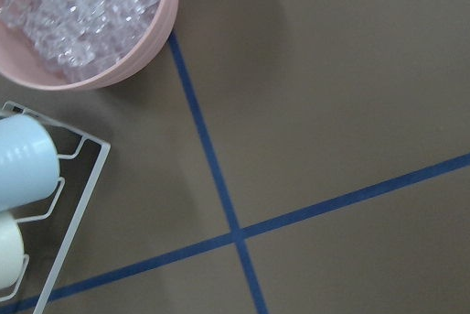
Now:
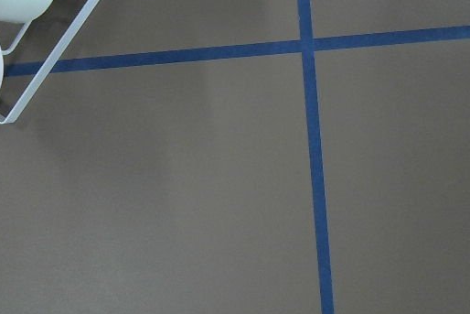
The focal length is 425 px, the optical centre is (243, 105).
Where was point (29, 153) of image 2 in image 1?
out of view
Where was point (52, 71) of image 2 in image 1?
[49, 300]
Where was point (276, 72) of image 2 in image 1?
[218, 264]
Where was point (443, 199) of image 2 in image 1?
out of view
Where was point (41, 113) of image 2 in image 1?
out of view
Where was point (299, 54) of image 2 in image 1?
[233, 244]
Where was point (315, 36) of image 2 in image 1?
[241, 226]
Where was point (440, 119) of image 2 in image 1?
[365, 276]
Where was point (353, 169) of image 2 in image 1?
out of view
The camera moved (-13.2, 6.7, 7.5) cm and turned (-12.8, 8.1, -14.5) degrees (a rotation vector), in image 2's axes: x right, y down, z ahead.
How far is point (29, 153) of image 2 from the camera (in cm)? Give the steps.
In image 1: out of view, so can't triangulate
Estimated depth ≈ 34.9 cm
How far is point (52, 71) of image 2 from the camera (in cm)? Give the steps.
In image 1: (49, 300)
Lens distortion: small
With the camera's turn undone = (49, 300) rotated by (12.8, -8.1, 14.5) degrees = (-46, 144)
Parallax in x = -46 - 52 = -98 px
Pixels from centre = -46 - 243 = -289 px
Depth = (focal length * move right - pixels from centre * move ahead) / parallax = (425 * (-13.2) - (-289) * 7.5) / (-98) = (-5610 - (-2167.5)) / (-98) = -3442.5 / (-98) = 35.1 cm
